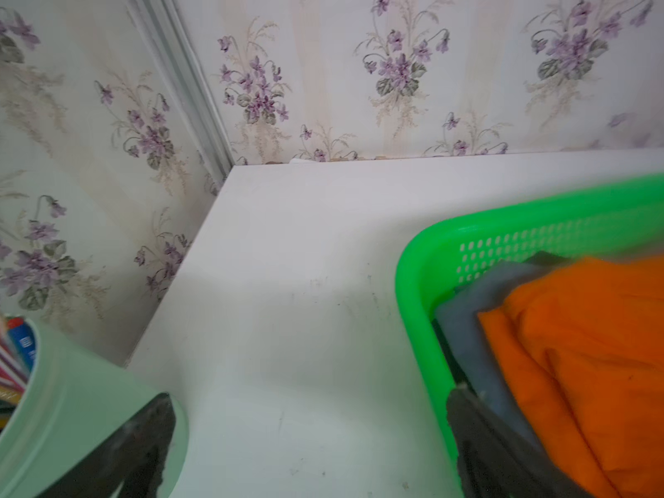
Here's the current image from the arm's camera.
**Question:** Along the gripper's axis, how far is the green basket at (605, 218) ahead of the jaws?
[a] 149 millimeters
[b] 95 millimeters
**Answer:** a

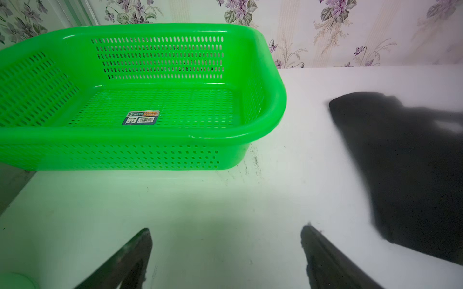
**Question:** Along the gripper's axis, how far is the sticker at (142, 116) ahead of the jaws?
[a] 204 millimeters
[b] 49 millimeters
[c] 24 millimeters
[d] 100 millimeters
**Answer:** a

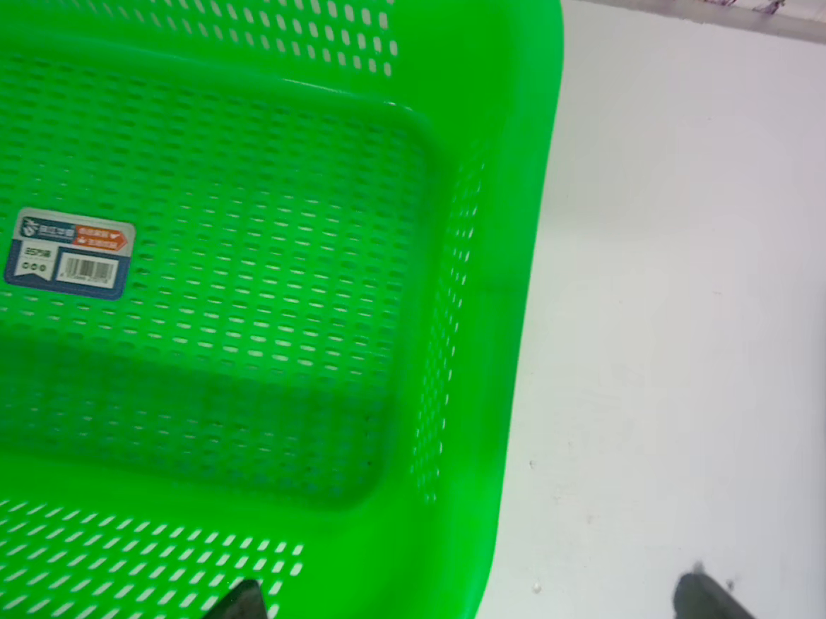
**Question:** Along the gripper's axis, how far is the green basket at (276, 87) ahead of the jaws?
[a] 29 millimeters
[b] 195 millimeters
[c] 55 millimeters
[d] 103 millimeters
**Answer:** b

